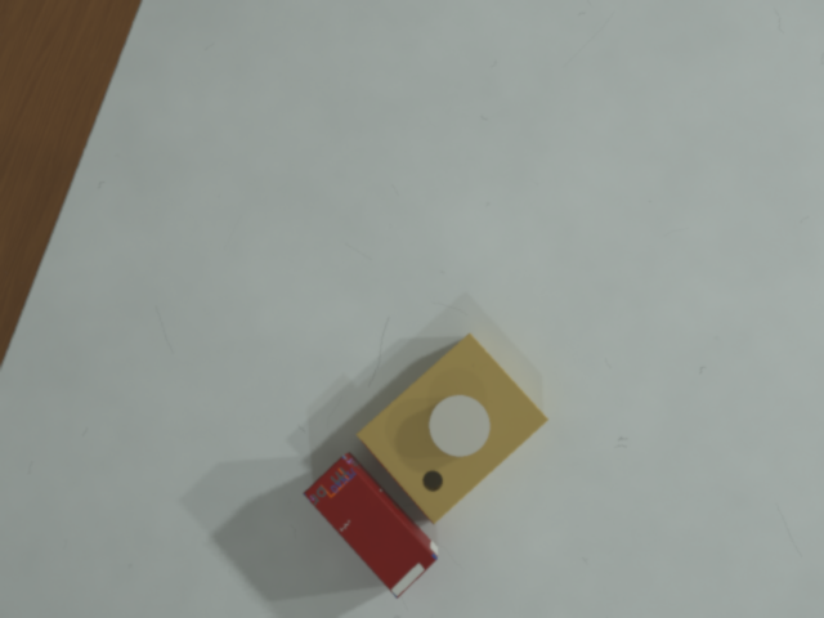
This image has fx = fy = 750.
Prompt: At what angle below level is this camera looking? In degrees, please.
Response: around 82°

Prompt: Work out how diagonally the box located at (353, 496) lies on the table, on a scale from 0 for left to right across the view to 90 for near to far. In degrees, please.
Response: around 47°

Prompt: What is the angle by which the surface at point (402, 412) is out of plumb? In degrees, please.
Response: around 90°

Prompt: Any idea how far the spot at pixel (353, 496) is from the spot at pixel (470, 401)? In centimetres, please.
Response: around 7 cm

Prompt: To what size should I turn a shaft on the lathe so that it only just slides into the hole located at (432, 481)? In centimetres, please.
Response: around 1 cm

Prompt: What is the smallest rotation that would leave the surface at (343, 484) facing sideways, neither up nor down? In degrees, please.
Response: around 90°

